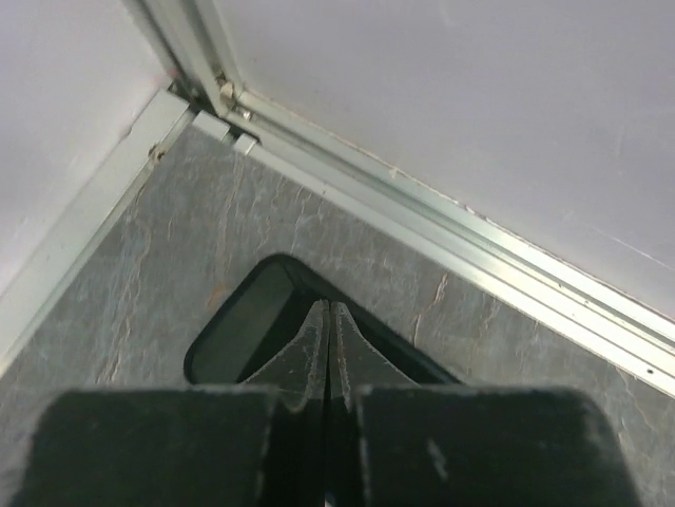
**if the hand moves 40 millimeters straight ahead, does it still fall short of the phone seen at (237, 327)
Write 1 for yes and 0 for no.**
0

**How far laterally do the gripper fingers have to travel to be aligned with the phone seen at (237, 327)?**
It's 43 millimeters to the left.

